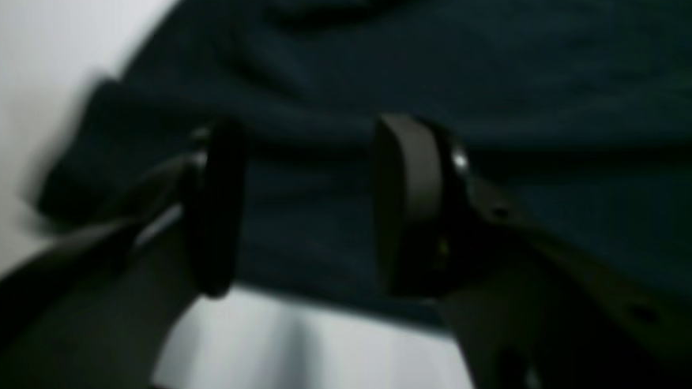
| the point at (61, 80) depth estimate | 17 cm. |
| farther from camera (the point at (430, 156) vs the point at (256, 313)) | The point at (256, 313). |
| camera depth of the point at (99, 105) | 17 cm. |
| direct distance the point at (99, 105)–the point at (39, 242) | 6 cm. |
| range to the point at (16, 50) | 17 cm. |
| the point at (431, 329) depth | 17 cm. |
